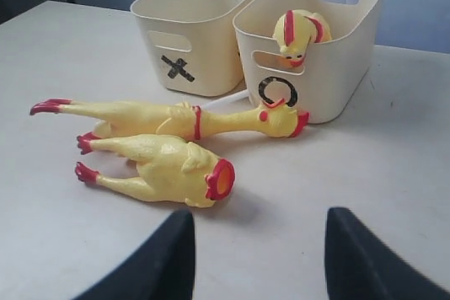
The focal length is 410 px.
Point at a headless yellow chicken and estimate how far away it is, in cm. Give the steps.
Position in the image: (178, 170)
Endpoints: (151, 201), (159, 134)
Span in the image = √((159 - 151)² + (201 - 134)²) = 67 px
Real span ≈ 8.5 cm
Depth = focal length × real span / span in the image = 410 × 8.5 / 67 = 52.0 cm
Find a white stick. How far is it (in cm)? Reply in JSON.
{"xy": [241, 94], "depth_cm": 64.9}
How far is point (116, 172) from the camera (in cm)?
59.1
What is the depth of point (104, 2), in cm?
145.0
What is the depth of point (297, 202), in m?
0.519
